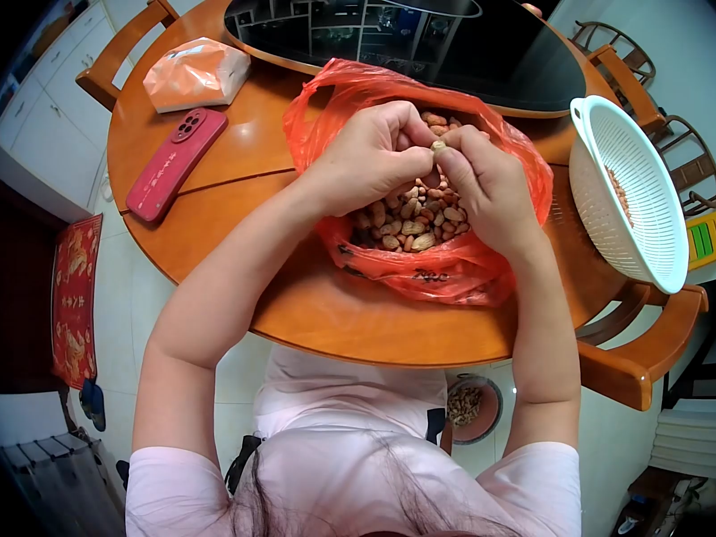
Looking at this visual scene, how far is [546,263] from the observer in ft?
0.65

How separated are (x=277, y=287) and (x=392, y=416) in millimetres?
338

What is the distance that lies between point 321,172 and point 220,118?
0.23 metres

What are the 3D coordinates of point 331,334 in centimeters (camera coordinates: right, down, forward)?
(-2.6, 6.3, 25.7)

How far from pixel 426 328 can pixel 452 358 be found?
43 millimetres

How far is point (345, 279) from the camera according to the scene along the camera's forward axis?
10.50 inches

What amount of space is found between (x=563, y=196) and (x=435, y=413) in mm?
429

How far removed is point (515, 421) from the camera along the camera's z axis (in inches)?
9.86

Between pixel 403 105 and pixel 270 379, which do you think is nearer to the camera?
pixel 403 105

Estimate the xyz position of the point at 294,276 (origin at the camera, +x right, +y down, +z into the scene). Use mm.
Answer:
(-62, 7, 263)

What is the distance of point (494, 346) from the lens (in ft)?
0.85

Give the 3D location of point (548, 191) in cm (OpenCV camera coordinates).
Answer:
(19.2, -8.0, 22.2)

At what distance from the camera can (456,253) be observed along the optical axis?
8.66 inches

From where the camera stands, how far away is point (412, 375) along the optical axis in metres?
0.50

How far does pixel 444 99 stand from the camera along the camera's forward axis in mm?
234

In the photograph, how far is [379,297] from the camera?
0.875ft

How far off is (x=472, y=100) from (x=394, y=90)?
0.08m

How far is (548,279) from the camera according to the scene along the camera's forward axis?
20.0 centimetres

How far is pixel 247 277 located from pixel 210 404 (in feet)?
0.49
